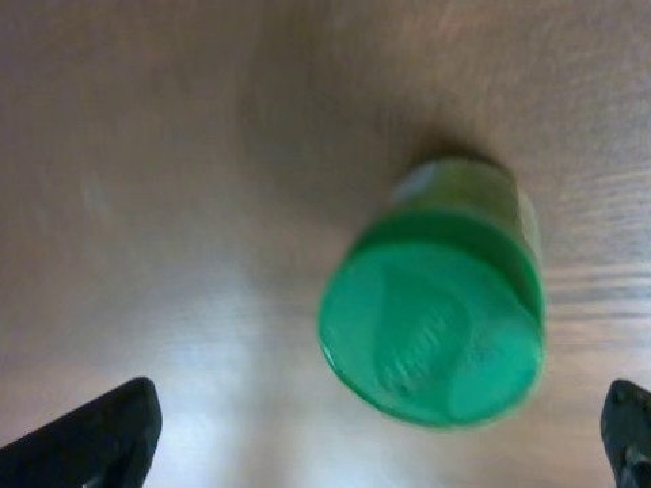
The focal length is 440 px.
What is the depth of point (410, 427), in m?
0.26
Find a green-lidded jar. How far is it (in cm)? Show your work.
Position in the image: (431, 309)
Edge pixels: (326, 292), (543, 292)
Size in pixels = 543 - 326 = 217 px
True size ~ 6.2 cm
Distance = focal length * true size / size in pixels = 440 * 6.2 / 217 = 12.6 cm
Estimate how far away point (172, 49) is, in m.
0.20
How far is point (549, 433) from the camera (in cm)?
23.3
